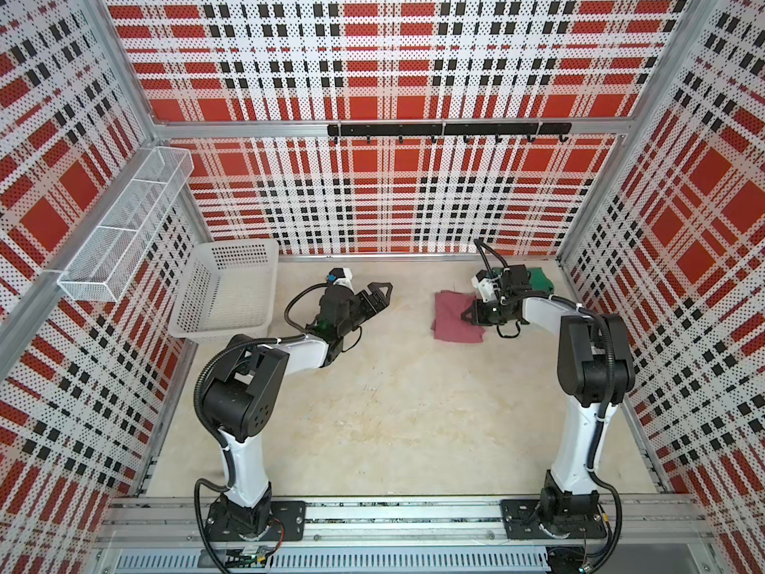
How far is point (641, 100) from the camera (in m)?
0.867
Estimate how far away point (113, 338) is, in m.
0.796
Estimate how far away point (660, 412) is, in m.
0.865
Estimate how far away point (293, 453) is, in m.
0.843
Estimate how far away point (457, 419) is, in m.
0.888
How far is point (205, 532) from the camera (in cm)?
73.8
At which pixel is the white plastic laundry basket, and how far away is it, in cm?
(227, 288), 115.9 cm
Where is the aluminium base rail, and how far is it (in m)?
(182, 521), 0.764 m
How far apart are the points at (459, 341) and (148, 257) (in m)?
0.840
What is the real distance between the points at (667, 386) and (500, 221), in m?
0.624
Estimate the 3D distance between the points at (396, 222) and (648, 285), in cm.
70.2
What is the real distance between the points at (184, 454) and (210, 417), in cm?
42.7
